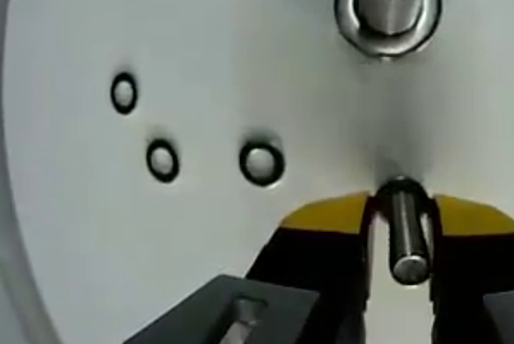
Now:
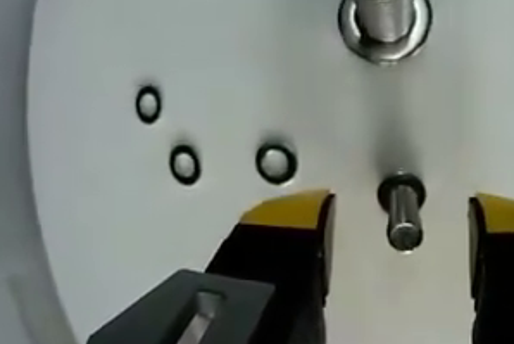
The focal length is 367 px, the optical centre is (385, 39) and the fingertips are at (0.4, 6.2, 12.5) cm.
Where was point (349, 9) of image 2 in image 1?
out of view
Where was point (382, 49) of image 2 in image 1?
[382, 42]
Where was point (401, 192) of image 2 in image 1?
[401, 200]
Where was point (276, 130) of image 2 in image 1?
[262, 127]
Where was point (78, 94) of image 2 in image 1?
[54, 79]
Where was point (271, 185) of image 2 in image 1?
[256, 187]
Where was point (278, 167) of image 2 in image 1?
[264, 168]
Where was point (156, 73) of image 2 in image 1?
[133, 60]
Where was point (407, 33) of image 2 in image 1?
[413, 26]
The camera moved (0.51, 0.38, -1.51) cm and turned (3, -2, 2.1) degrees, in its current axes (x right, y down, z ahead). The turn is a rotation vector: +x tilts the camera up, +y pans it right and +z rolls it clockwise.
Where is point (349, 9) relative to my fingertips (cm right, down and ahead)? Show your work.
In image 1: out of view, so can't triangulate
Depth: about 14.5 cm
Right of the camera = (x - centre x) * depth / focal length = (349 - 385) * 14.5 / 367 = -1.4 cm
Down from the camera = (y - centre y) * depth / focal length = (9 - 39) * 14.5 / 367 = -1.2 cm
Offset = (right, down, depth) - fingertips = (-1.4, -1.2, 14.5) - (0.4, 6.2, 12.5) = (-1.8, -7.4, 2.0) cm
Is that point where the fingertips would close? no
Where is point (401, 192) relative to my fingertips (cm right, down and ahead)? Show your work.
In image 1: (401, 200)
Lens distortion: large, but it mostly cancels out here
Corrected for the turn = (401, 200) rotated by (-3, 2, -2.1) degrees = (421, 223)
Parallax in y = 223 - 192 = 31 px
Pixels from centre = 223 - 39 = 184 px
Depth = (focal length * move down - pixels from centre * move ahead) / parallax = (367 * 0.38 - 184 * (-1.51)) / 31 = (139.46 - (-277.84)) / 31 = 417.3 / 31 = 13.5 cm
Right of the camera: about 0.6 cm
Down from the camera: about 6.0 cm
Offset = (right, down, depth) - fingertips = (0.6, 6.0, 13.5) - (0.4, 6.2, 12.5) = (0.2, -0.2, 1.0) cm
Is that point where the fingertips would close? maybe
